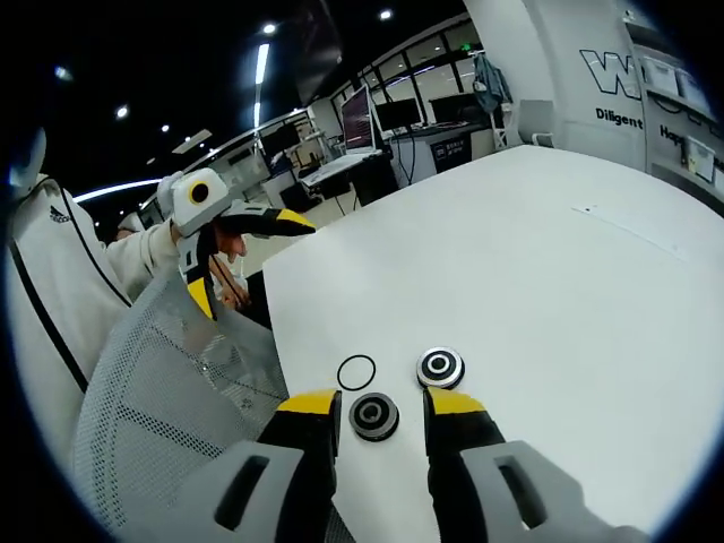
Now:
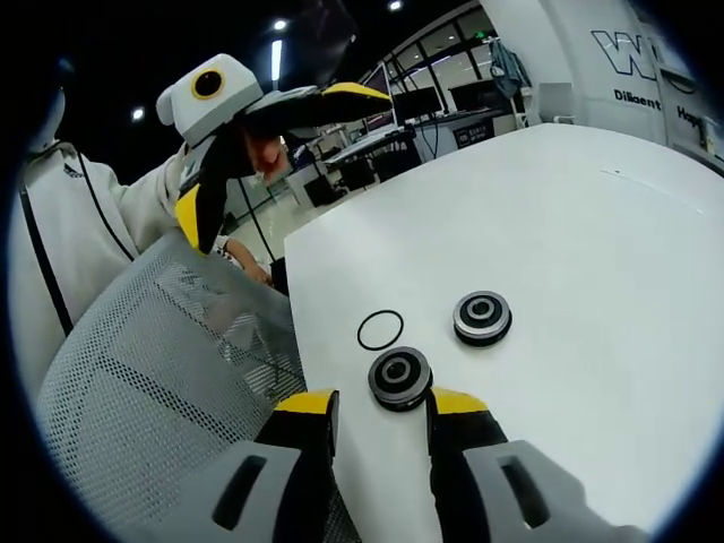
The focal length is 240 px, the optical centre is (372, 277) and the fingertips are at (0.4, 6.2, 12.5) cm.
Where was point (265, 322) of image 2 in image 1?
[250, 353]
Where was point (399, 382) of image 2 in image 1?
[373, 422]
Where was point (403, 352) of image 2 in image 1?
[375, 397]
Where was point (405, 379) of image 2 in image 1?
[378, 420]
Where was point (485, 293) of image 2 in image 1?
[444, 349]
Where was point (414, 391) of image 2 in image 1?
[385, 428]
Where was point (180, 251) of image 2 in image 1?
[172, 292]
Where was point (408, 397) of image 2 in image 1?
[381, 432]
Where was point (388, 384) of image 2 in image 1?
[364, 422]
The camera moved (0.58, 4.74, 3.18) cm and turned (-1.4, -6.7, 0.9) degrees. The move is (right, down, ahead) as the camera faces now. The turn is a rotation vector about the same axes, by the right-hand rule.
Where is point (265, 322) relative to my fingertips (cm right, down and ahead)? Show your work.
Same point in image 1: (250, 353)
Lens distortion: too large to triangulate
Depth ~ 26.7 cm
Right of the camera ~ -13.0 cm
Down from the camera ~ 5.5 cm
From the fingertips = (right, down, depth) - fingertips = (-13.0, 5.5, 26.7) - (0.4, 6.2, 12.5) = (-13.4, -0.7, 14.2) cm
Is that point where the fingertips would close? no
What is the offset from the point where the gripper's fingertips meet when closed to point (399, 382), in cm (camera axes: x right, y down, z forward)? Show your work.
Same point in image 1: (373, 422)
Lens distortion: too large to triangulate
Depth ~ 13.7 cm
Right of the camera ~ 1.7 cm
Down from the camera ~ 6.5 cm
From the fingertips = (right, down, depth) - fingertips = (1.7, 6.5, 13.7) - (0.4, 6.2, 12.5) = (1.3, 0.3, 1.2) cm
Is that point where the fingertips would close? maybe
